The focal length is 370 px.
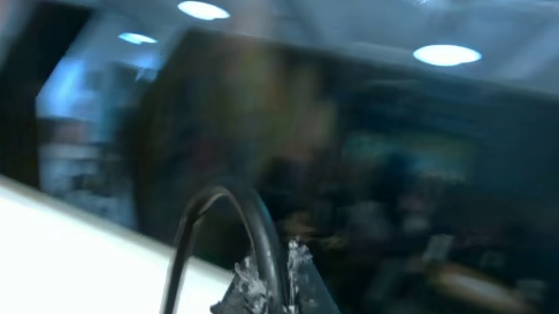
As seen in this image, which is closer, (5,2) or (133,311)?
(133,311)

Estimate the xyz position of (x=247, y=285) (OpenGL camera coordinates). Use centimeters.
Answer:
(-0.6, -2.6, -7.5)

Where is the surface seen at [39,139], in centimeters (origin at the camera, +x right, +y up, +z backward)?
(-61.3, 4.4, -92.9)

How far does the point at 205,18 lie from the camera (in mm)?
856

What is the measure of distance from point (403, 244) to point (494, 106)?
0.324 m

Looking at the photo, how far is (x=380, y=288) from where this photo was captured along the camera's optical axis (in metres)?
0.742

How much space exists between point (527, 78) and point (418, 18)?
238mm

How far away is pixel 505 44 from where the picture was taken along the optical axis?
737 mm

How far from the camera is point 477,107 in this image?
29.29 inches

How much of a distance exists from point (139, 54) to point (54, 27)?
0.268 m

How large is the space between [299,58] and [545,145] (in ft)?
1.673

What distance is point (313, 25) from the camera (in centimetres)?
80.3

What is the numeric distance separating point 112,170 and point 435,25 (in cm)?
78.4

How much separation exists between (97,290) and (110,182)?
261mm

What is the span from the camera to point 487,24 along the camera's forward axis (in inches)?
29.29

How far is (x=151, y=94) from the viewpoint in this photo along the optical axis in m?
0.871

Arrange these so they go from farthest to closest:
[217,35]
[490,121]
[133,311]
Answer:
[217,35]
[490,121]
[133,311]

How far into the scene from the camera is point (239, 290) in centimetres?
7.3

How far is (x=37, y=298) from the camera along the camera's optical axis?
0.747m

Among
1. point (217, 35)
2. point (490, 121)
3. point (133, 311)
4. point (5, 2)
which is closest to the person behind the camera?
point (133, 311)

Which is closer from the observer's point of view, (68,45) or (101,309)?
(101,309)

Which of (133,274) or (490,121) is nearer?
(133,274)

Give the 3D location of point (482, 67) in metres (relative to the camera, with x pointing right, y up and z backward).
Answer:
(0.402, 0.178, -0.746)
